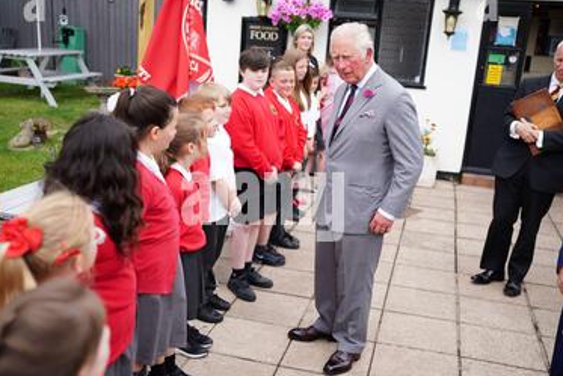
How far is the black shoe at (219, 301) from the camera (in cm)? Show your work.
Opposite edges: (209, 295), (229, 309)
True size parallel to the image plane ≈ 17.2 cm
Size in the image = √((229 − 209)² + (309 − 295)²) = 24 px
Focal length ≈ 610 px
Distance from the camera = focal length × true size ÷ size in the image = 610 × 17.2 ÷ 24 = 437.2 cm
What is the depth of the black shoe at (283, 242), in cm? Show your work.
Opposite edges: (271, 239), (299, 244)
True size parallel to the image plane ≈ 27.1 cm
Size in the image = √((299 − 271)² + (244 − 239)²) = 28 px
Distance from the camera = focal length × true size ÷ size in the image = 610 × 27.1 ÷ 28 = 590.4 cm
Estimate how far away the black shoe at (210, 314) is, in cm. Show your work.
Opposite edges: (197, 312), (223, 317)
True size parallel to the image plane ≈ 18.0 cm
Size in the image = √((223 − 197)² + (317 − 312)²) = 26 px
Distance from the camera = focal length × true size ÷ size in the image = 610 × 18.0 ÷ 26 = 422.3 cm
